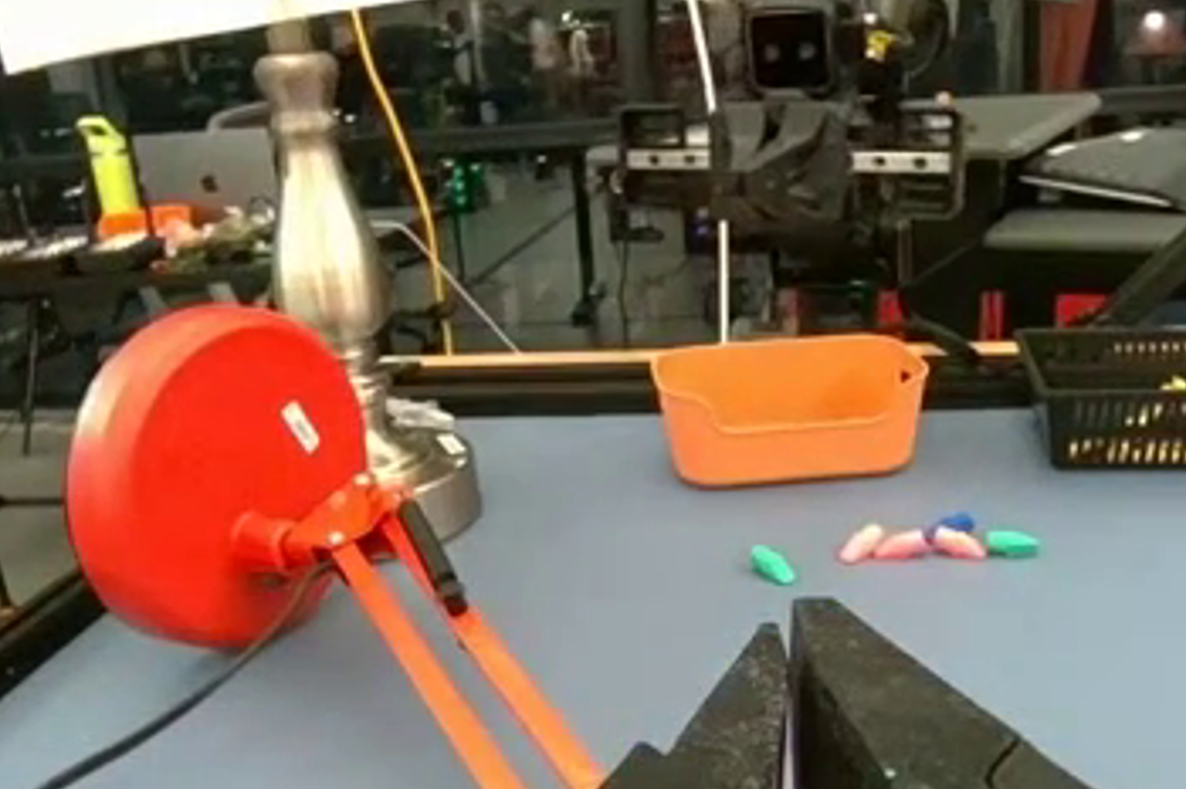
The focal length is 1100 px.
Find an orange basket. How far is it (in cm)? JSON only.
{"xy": [804, 397], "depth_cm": 70.2}
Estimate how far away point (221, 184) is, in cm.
240.7
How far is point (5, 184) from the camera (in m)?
3.065
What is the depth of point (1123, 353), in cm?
69.6
